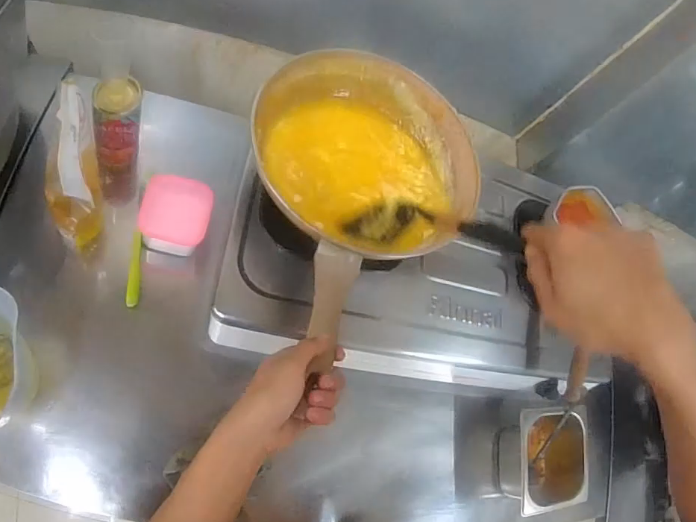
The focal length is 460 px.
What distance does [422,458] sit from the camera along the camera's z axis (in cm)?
69.5

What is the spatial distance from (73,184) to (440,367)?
54.5cm

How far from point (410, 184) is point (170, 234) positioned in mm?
336

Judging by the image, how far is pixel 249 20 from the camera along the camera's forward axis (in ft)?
2.510

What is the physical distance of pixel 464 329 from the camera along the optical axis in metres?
0.656

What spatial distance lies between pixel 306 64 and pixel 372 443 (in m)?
0.566

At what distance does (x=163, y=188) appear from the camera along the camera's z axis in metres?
0.611

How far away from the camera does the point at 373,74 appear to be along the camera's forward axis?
0.633 metres

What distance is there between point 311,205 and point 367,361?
0.809ft

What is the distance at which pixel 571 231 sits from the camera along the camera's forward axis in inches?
10.04

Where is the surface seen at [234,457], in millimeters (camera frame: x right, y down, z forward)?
(-94, 164, 349)

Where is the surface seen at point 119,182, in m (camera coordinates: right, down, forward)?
(-0.363, -0.125, 0.659)

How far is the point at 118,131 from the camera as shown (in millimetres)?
568

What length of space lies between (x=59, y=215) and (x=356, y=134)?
1.397ft

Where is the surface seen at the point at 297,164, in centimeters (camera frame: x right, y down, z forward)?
(-6.3, -12.1, 56.7)

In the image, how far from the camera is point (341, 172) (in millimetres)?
584

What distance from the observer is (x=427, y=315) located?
0.649 meters
